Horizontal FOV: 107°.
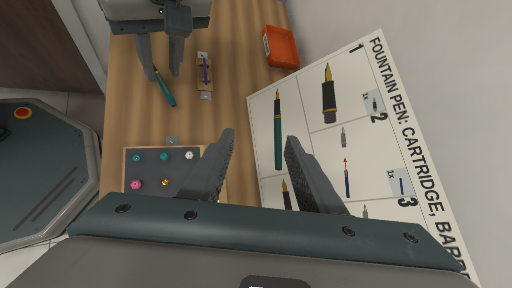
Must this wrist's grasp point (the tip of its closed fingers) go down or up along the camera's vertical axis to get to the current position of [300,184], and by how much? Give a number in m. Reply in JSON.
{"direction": "down", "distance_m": 0.031}

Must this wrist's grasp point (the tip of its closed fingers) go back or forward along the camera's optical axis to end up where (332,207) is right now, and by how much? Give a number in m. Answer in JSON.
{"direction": "back", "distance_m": 0.109}

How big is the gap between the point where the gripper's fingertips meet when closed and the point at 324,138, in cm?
19.7

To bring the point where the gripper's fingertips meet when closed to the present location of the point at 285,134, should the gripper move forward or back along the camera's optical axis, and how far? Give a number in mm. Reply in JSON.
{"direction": "forward", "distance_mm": 202}

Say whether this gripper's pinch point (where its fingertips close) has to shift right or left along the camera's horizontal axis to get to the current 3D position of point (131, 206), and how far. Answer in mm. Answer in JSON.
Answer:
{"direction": "left", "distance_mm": 50}

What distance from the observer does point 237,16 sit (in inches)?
22.53

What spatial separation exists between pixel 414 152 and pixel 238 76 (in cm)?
40.7

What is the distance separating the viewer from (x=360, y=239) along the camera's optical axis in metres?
0.07

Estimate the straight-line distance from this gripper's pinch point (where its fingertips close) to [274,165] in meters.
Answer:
0.22

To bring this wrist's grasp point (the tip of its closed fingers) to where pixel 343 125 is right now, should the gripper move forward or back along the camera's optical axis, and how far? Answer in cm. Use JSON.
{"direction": "forward", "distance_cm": 13.6}

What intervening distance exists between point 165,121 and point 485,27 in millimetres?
538

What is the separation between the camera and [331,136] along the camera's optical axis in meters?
0.35

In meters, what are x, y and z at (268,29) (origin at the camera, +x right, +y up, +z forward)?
(0.038, 0.351, 0.587)

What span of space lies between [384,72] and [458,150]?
16.4 cm

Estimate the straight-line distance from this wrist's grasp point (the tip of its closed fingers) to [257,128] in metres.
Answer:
0.25

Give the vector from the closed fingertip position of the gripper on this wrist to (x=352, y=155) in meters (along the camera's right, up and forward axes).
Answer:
(0.162, -0.022, 0.121)

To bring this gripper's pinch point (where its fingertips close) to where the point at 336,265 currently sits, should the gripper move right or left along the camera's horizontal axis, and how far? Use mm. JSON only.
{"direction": "right", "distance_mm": 20}

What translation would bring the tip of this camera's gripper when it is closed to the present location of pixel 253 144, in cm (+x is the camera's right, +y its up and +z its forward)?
(-1.0, -0.3, 24.9)

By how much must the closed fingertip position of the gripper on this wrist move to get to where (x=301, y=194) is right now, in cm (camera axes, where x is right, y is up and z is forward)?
(2.7, -3.6, -7.8)

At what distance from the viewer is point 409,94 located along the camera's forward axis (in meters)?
0.35
